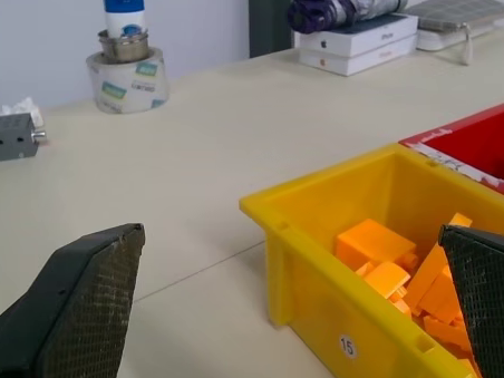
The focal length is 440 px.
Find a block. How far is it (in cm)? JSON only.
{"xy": [367, 242], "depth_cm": 27.5}
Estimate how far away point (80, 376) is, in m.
0.068
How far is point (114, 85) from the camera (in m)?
0.523
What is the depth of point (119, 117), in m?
0.531
